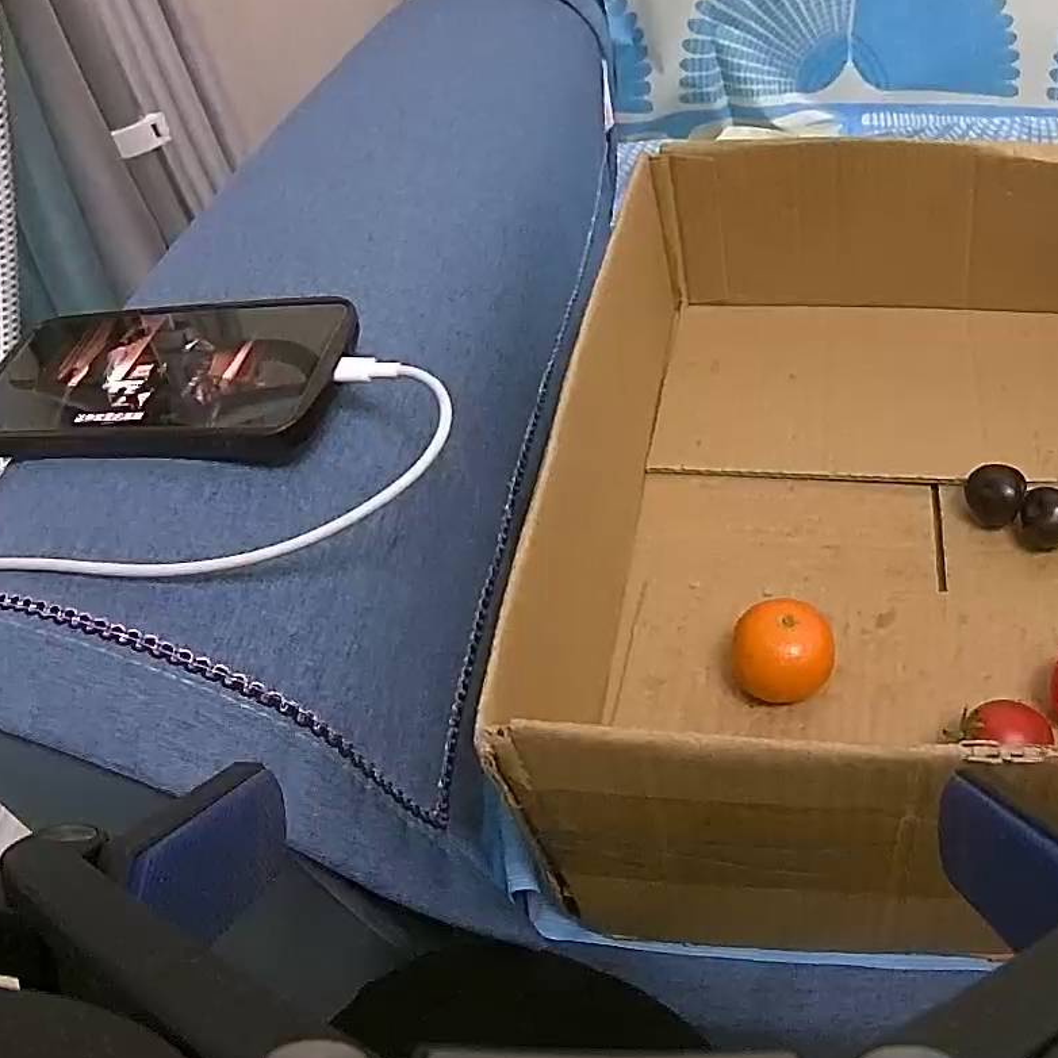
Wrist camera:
Operator: If I poke the left side of the phone, as seen in the image, does it move closer to the dark fruit at column 995, row 490?
(A) yes
(B) no
Robot: A
Operator: Suppose the frame were flipped horizontally; would the dark fruit at column 995, row 490 then be rightward of the phone?
(A) yes
(B) no
Robot: B
Operator: Cropping slivers off the image's upper edge, which object is lost sooner, the orange at column 784, row 643 or the phone?
(A) the phone
(B) the orange
Robot: A
Operator: Measuring in pixels up from the bottom edge of the photo, is the phone at a lesser height than the orange at column 784, row 643?
(A) yes
(B) no
Robot: B
